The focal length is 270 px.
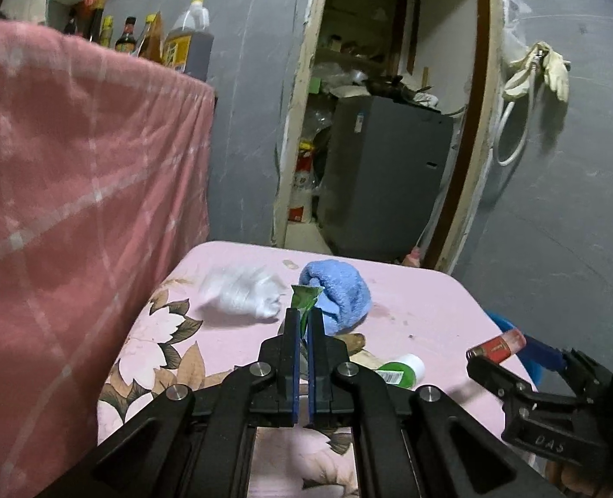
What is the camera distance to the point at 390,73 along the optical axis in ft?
5.480

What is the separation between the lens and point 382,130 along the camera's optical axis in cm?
107.7

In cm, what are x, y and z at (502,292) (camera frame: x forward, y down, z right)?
(81.1, 16.5, 75.1)

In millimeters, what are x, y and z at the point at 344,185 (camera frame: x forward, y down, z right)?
(1306, -321, 193)

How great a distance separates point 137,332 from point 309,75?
0.740 m

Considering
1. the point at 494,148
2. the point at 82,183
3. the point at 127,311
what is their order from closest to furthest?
1. the point at 82,183
2. the point at 127,311
3. the point at 494,148

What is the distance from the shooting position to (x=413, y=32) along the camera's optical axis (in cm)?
139.3

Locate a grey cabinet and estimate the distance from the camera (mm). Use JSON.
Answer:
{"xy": [386, 181], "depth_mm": 1201}

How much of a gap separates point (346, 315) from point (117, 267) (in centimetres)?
23.2

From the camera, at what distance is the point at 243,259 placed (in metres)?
0.360

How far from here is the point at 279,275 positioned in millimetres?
343

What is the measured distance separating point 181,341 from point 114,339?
77 mm

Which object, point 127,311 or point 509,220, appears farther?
point 509,220

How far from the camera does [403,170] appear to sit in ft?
3.900

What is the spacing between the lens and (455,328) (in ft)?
0.984

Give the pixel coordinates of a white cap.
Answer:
(417, 367)

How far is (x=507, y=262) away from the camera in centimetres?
80.0

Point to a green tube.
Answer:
(305, 300)

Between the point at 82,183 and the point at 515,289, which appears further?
the point at 515,289

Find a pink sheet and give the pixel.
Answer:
[59, 181]

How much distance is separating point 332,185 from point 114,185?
1347 mm

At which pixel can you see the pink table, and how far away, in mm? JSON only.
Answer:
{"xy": [407, 302], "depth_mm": 339}
